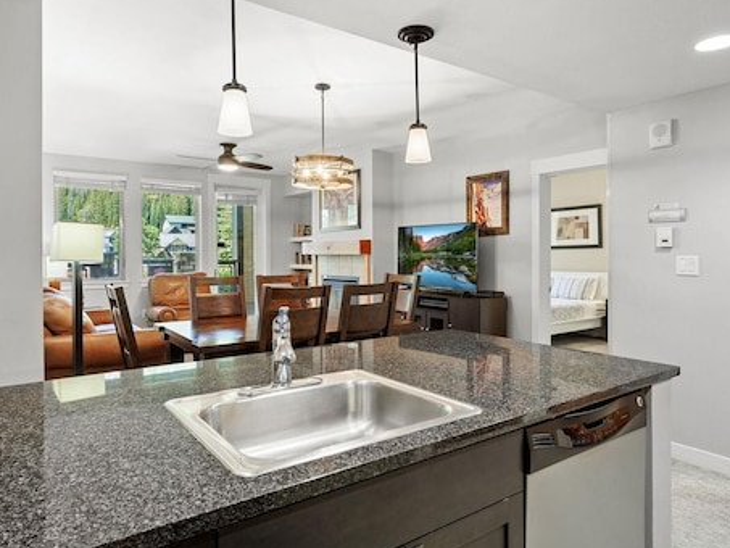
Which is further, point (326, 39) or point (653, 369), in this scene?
point (326, 39)

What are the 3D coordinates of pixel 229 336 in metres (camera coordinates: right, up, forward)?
(-0.79, -0.36, 2.93)

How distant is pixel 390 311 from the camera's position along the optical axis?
10.3 feet

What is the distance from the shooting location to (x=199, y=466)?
89 centimetres

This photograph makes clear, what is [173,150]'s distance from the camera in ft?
19.0

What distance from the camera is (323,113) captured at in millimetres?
4357

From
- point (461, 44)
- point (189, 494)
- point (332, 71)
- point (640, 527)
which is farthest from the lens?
point (332, 71)

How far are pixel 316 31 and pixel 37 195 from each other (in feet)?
5.48

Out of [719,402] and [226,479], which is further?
[719,402]

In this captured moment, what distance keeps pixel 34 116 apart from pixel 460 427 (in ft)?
7.82

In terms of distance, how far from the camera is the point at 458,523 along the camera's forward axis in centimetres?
108

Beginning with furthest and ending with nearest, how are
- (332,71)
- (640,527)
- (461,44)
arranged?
1. (332,71)
2. (461,44)
3. (640,527)

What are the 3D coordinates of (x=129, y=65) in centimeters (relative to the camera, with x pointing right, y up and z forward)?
(-155, 137, 320)

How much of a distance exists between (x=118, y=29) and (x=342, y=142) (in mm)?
3037

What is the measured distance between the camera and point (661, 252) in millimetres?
3208

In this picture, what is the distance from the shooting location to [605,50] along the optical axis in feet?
7.90

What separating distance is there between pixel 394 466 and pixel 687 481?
9.07ft

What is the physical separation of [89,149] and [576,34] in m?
5.42

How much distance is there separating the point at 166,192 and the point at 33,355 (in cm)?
484

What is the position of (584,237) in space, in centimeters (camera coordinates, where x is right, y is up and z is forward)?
(315, 53, 735)

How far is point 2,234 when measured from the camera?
223 centimetres

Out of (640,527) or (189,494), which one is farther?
(640,527)

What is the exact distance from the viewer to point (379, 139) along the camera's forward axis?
209 inches
